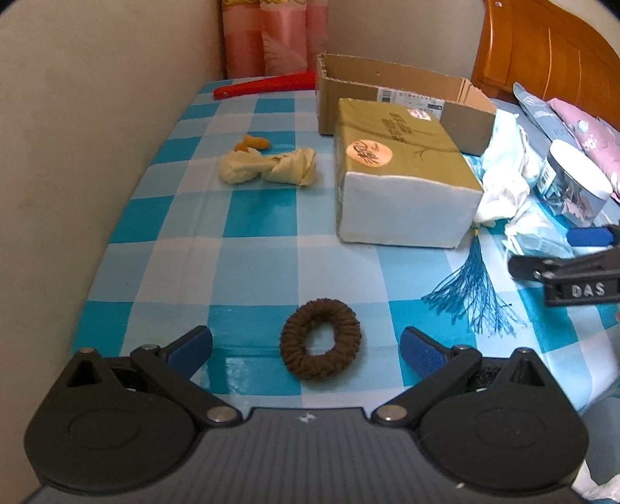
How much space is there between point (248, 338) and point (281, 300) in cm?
3.2

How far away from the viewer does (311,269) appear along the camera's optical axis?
19.0 centimetres

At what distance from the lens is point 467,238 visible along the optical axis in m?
0.210

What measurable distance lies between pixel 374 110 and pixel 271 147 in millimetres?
117

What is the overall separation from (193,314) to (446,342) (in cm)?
15.6

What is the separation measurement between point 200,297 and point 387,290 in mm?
120

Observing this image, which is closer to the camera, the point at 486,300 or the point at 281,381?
the point at 281,381

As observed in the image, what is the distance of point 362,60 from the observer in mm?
325

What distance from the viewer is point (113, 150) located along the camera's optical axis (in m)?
0.203

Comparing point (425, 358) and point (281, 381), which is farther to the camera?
point (281, 381)

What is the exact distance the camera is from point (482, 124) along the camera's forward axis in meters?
0.260

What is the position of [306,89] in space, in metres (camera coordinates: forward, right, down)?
(0.402, -0.001, -0.272)

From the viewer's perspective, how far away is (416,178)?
159 mm

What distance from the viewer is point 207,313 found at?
167mm

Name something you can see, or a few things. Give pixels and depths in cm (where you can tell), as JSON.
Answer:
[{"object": "brown hair tie", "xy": [321, 344]}, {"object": "bench", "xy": [162, 271], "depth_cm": 18.6}, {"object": "gold tissue pack", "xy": [403, 174], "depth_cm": 15.9}, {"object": "cardboard box", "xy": [391, 89]}]

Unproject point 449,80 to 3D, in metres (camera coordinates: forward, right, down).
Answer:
(0.327, 0.211, -0.267)

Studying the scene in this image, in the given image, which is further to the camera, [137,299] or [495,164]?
[495,164]

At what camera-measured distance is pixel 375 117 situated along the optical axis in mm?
206
